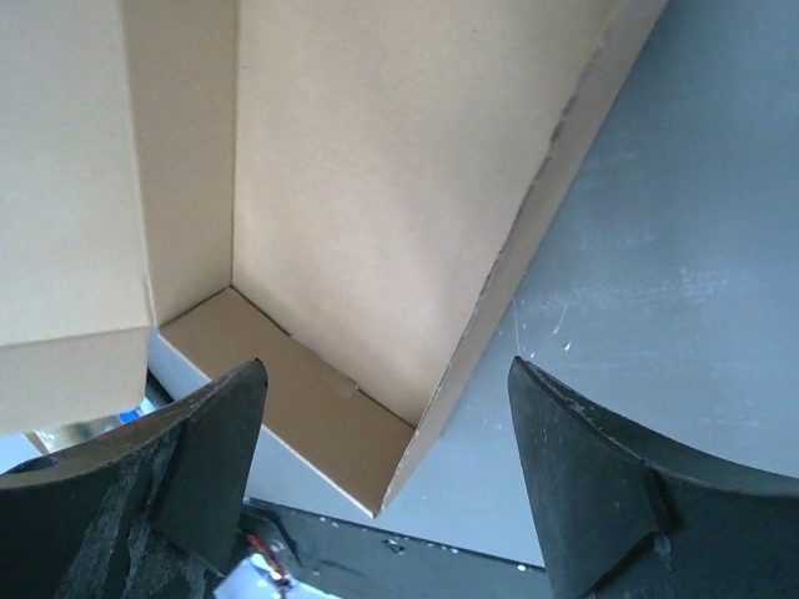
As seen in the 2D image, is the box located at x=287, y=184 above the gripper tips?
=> Yep
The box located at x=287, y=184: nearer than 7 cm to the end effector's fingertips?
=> Nope
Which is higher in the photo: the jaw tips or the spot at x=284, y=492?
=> The jaw tips
